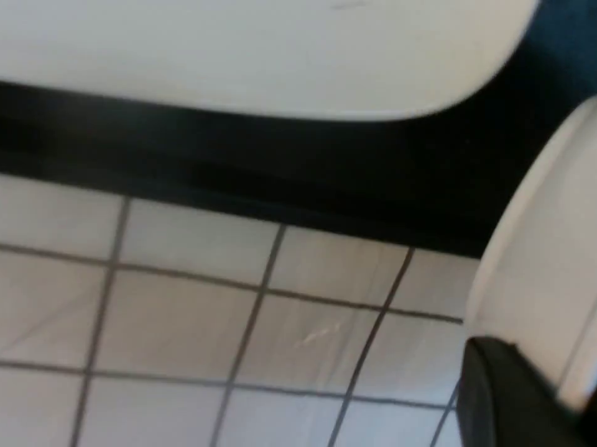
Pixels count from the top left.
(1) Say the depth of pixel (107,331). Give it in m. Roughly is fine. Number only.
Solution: 0.18
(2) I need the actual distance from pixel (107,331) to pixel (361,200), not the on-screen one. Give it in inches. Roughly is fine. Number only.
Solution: 4
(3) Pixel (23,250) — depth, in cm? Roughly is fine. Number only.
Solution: 17
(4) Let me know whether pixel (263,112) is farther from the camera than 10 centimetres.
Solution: Yep
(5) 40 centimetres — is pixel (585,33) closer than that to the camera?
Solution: Yep
